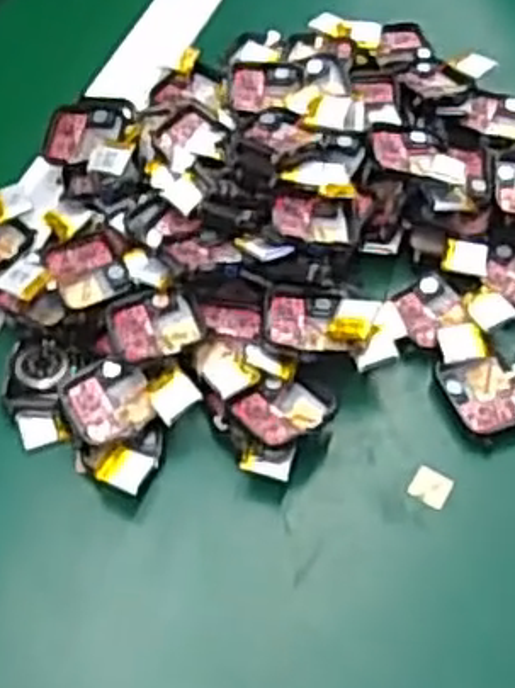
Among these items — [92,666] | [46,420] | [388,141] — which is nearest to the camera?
[92,666]

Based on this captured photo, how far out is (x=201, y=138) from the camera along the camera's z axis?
0.534 meters

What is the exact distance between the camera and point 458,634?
1.426 feet

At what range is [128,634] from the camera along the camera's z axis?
43.4 cm

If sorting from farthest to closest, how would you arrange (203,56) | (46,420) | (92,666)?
(203,56) → (46,420) → (92,666)

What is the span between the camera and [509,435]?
1.575ft

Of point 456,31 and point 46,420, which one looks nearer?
point 46,420

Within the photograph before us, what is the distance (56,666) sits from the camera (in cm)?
42.5

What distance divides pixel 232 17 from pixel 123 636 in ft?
1.293

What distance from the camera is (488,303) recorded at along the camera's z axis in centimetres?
50.5

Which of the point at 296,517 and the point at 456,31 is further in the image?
the point at 456,31

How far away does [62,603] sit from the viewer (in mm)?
440

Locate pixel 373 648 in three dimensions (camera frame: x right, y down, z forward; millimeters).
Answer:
(45, 120, 431)

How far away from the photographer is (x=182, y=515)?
45.9 cm

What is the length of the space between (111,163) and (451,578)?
25.6 centimetres

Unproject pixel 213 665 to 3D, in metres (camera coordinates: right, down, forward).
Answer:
(-0.018, 0.127, 0.427)

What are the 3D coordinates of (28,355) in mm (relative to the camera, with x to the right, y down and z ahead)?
(-109, 6, 488)

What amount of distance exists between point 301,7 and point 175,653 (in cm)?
41.4

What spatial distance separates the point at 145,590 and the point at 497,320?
206 mm

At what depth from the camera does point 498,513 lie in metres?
0.463

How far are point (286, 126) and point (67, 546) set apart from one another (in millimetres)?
227

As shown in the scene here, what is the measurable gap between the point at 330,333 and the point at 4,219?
0.186 meters

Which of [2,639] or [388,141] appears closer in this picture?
[2,639]
